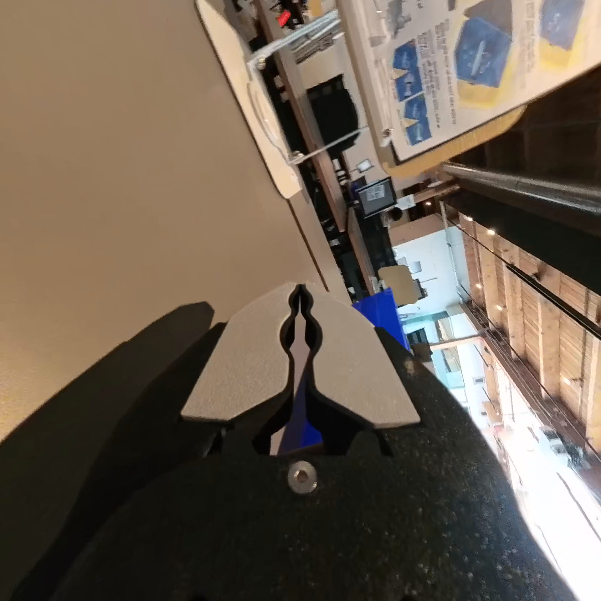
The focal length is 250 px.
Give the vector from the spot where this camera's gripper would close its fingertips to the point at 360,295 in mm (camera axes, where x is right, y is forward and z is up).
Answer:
(451, 1752, 28)

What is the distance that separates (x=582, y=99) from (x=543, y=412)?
5.07m

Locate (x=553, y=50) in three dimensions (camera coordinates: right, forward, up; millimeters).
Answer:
(371, 370, 367)

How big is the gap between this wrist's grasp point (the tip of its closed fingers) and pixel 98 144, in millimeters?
118

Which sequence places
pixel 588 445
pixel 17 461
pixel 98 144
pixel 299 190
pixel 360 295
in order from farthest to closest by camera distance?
1. pixel 588 445
2. pixel 360 295
3. pixel 299 190
4. pixel 98 144
5. pixel 17 461

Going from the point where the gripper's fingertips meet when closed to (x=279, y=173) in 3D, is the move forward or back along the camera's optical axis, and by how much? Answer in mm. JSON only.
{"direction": "forward", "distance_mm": 224}

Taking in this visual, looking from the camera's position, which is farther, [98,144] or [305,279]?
[305,279]

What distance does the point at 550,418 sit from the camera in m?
4.68

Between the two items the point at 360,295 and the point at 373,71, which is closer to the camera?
the point at 373,71

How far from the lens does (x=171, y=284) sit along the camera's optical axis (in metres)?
0.14

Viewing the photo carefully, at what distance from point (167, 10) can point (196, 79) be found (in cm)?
5.5

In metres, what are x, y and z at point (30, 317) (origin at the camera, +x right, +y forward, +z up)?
(-0.088, 0.082, -0.005)

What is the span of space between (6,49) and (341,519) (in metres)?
0.19

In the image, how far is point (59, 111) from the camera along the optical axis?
4.27 inches

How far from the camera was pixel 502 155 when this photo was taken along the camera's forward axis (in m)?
4.13

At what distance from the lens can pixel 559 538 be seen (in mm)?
4313

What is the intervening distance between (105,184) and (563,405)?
23.614 ft

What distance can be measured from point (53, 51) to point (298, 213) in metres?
0.32

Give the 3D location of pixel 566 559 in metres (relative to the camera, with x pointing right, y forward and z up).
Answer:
(4.367, 4.141, -4.248)

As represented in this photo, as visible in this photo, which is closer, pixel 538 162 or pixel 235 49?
pixel 235 49

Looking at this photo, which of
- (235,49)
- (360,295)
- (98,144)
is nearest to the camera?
(98,144)

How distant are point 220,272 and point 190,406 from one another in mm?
128

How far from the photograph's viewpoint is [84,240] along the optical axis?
10.3cm

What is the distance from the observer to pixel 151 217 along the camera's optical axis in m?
0.14

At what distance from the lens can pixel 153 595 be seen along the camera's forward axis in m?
0.04

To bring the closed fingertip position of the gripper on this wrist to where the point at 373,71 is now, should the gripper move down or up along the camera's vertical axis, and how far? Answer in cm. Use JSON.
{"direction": "up", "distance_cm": 30.4}

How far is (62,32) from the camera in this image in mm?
120
